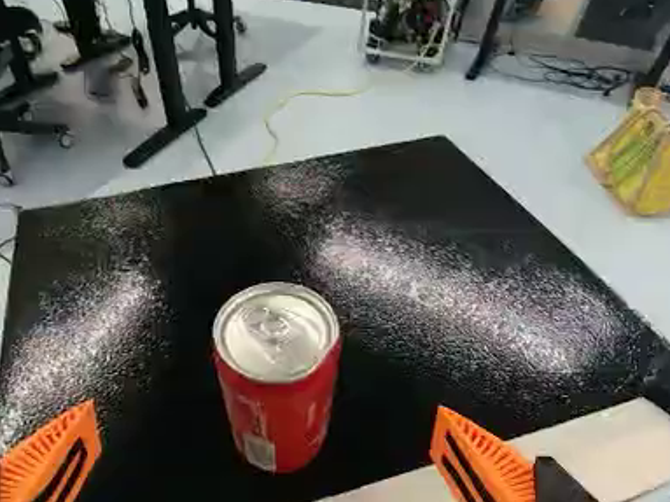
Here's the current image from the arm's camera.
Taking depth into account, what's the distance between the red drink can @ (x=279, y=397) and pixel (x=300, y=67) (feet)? 9.6 feet
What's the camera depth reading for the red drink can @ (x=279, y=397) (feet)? 0.6 feet
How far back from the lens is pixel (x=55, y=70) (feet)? 8.4 feet
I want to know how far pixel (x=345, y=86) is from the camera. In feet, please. 8.8 feet
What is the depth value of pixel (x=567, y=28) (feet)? 10.0 feet
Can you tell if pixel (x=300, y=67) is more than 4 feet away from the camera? Yes
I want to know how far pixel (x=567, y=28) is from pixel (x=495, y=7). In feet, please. 1.7 feet
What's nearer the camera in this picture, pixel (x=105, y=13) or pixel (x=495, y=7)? Pixel (x=495, y=7)
